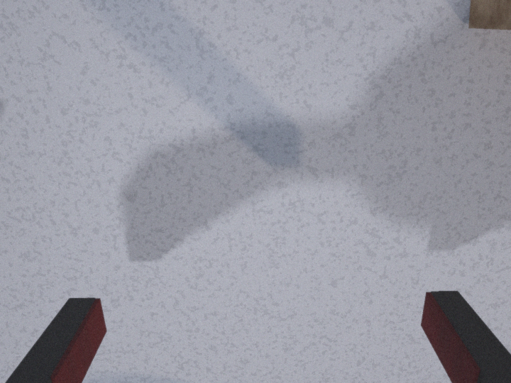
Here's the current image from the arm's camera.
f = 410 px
Along the direction of approach, how far does point (253, 269) lie ahead of the tips?
(A) 1.6 centimetres
(B) 2.7 centimetres
Answer: B
Say whether point (306, 111) is less than 4 centimetres from the pincer tips.
(A) No
(B) Yes
Answer: A
which way to nudge the arm for point (431, 30), left or right
(A) right
(B) left
Answer: A
